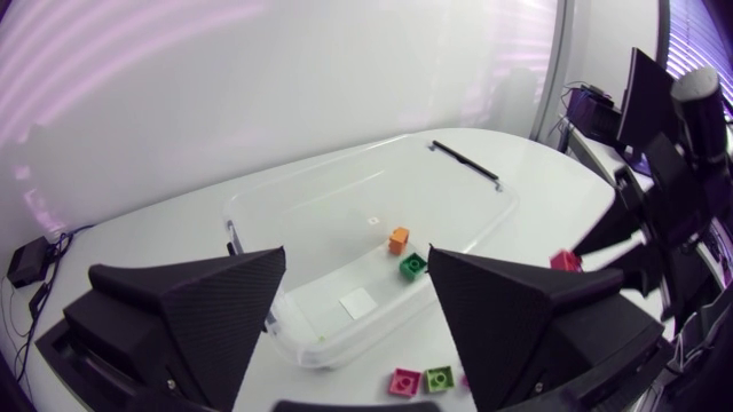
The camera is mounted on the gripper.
> quick q: point (561, 151) under 3000 millimeters from the cam? Reply YES or NO.
YES
> what depth is point (276, 278) at
I need it in mm.
96 millimeters
> Is it the container seen at (481, 212) or point (219, 167) that's closer to the camera?
the container seen at (481, 212)
> Point (537, 39) — depth, in mm?
852 millimeters
> quick check: point (332, 39) or point (510, 135) closer to cam?
point (332, 39)
> Depth estimate for point (514, 109), please. I need it in mm.
1027 millimeters
> How far are the container seen at (481, 212) and point (219, 167) from each other, in mm?
554 millimeters
